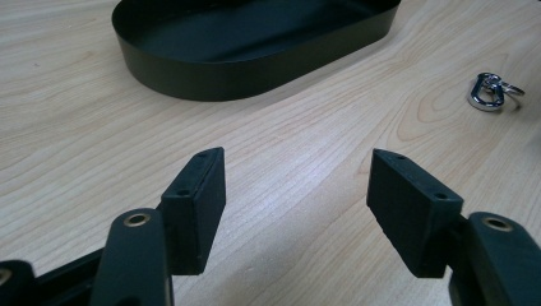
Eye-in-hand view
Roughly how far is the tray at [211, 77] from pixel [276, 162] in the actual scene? My estimate is 0.072 meters.
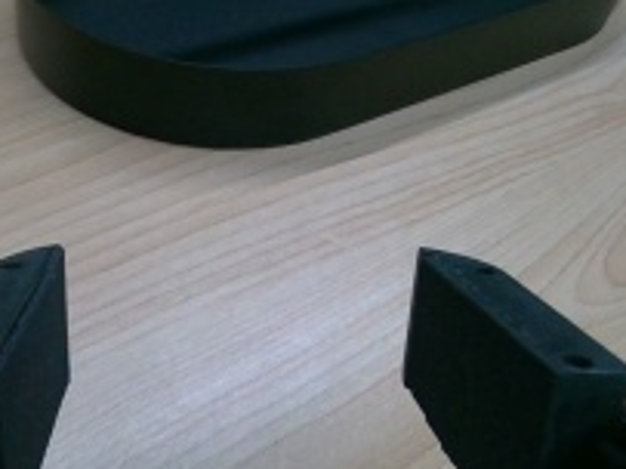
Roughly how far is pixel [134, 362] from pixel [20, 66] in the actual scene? My estimate is 0.132 meters.
